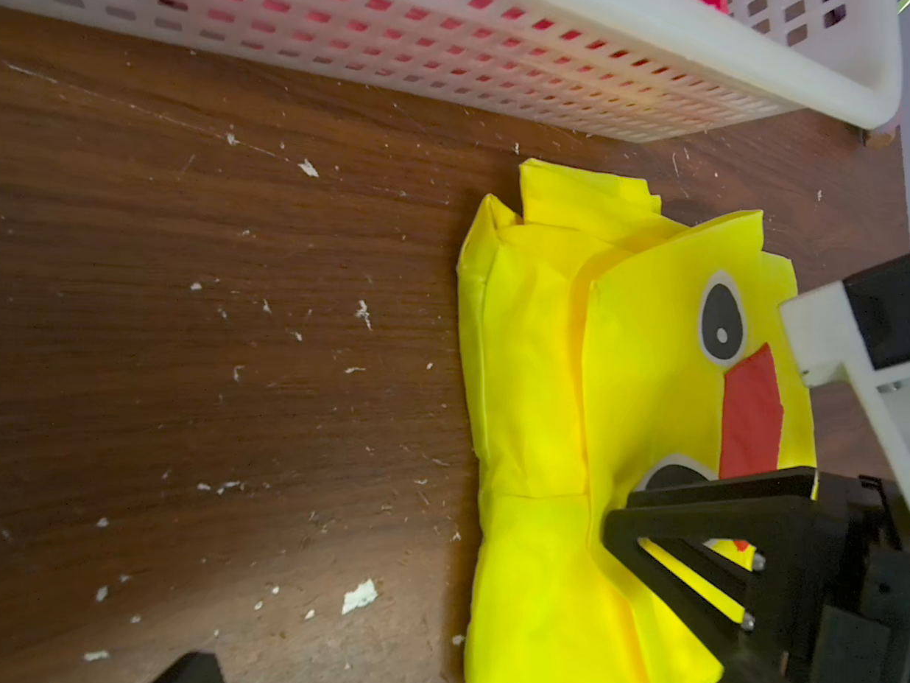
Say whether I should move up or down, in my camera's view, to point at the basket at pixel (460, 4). up
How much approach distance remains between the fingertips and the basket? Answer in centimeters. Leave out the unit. 8.6
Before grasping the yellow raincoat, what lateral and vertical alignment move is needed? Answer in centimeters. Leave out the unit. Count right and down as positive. (6.5, -1.2)
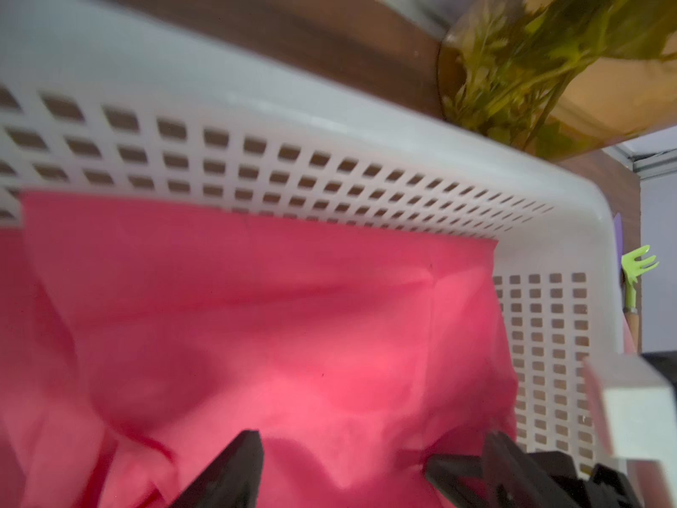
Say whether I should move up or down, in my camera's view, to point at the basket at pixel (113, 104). up
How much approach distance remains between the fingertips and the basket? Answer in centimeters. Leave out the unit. 2.0
